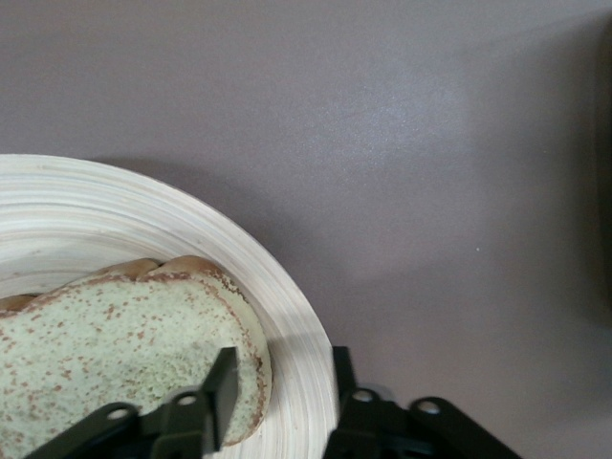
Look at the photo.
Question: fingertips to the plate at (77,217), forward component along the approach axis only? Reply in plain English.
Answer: Roughly 1.8 centimetres.

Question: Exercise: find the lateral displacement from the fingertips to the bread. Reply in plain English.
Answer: Around 6.9 centimetres left.

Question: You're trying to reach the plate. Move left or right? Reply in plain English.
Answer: Left for the plate.

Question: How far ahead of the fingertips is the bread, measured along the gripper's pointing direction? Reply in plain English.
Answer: Close to 0.9 centimetres.

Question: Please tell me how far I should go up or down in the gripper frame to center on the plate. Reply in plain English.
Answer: Moving 6.5 centimetres up aligns it.

